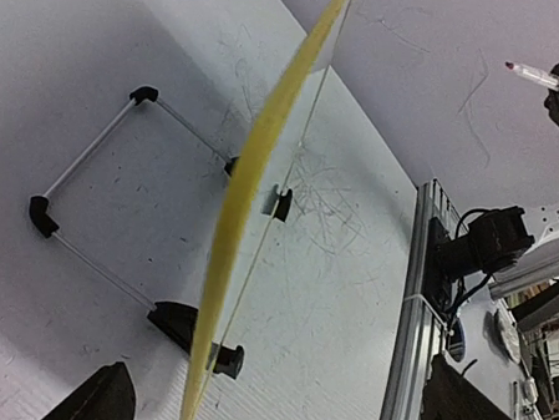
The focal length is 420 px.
**Question:** For this image, is the camera closer to the surface at (x=46, y=223) or not, when compared with the surface at (x=336, y=186)? Yes or no?
**Answer:** Yes.

**Question:** Compare the surface at (x=325, y=153) with the surface at (x=74, y=303): which one is closer to the camera?
**Answer:** The surface at (x=74, y=303).

**Question:** Is the surface at (x=216, y=373) more than 60 cm from where the picture was taken? Yes or no?
**Answer:** No.

**Question:** What's the depth of the surface at (x=529, y=9) in this frame, in cm?
**Answer:** 53.9 cm.

**Question:** depth of the surface at (x=411, y=330)
Use cm.
**Answer:** 50.9 cm.

**Question:** Next, the distance between the surface at (x=74, y=303) and the surface at (x=411, y=330). Use cm.
**Answer:** 41.5 cm.

